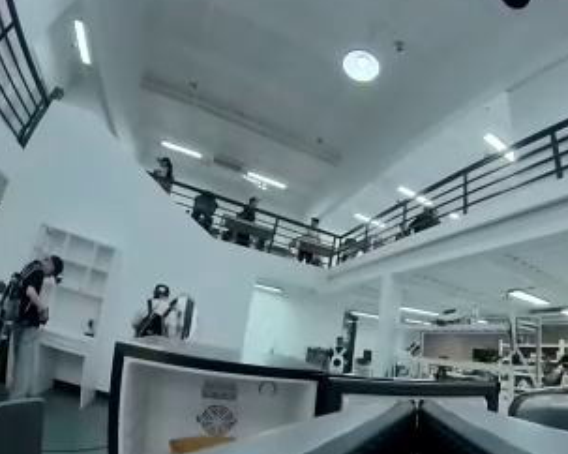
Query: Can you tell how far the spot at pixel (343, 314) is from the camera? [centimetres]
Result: The camera is separated from the spot at pixel (343, 314) by 575.3 cm.
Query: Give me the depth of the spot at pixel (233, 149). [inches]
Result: From the lens, the spot at pixel (233, 149) is about 281.1 in away.
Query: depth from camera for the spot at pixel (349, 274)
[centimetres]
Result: The spot at pixel (349, 274) appears at a camera distance of 502.3 cm.
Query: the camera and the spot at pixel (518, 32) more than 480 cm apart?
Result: no
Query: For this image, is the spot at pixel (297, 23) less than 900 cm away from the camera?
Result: yes
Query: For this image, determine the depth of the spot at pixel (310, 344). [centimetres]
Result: The spot at pixel (310, 344) sits 567.9 cm from the camera.
